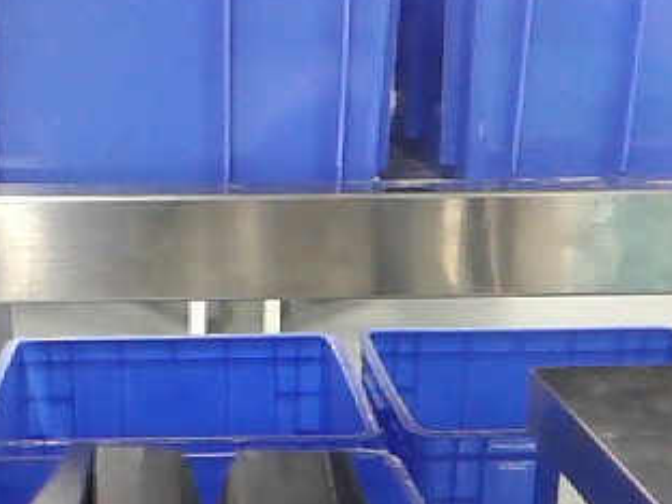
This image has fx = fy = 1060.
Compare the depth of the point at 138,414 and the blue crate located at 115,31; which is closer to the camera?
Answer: The blue crate located at 115,31
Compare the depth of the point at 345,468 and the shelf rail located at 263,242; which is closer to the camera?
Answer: The point at 345,468
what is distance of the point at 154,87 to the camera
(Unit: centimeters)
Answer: 60.1 cm
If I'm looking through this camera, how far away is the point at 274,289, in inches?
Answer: 23.2 in
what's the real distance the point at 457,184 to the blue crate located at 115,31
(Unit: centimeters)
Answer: 20.9 cm
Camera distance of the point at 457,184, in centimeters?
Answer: 61.8 cm
